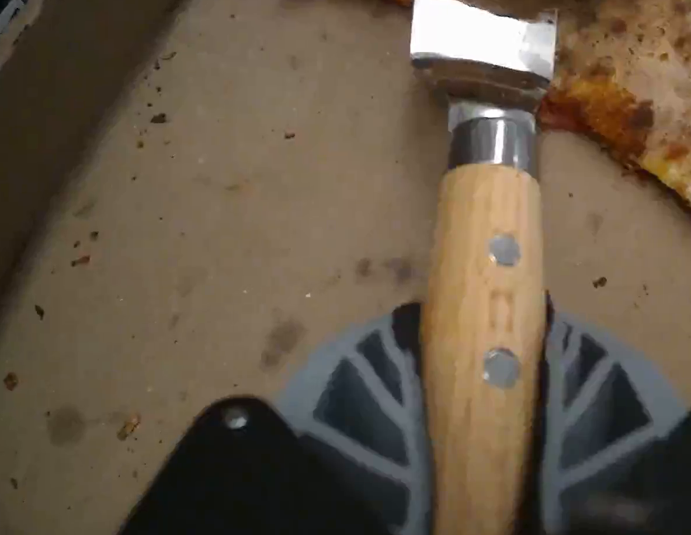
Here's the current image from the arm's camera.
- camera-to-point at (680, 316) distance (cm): 16.8
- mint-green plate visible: No.
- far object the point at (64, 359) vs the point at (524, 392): point at (64, 359)
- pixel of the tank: No tank in view.
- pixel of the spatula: (483, 39)
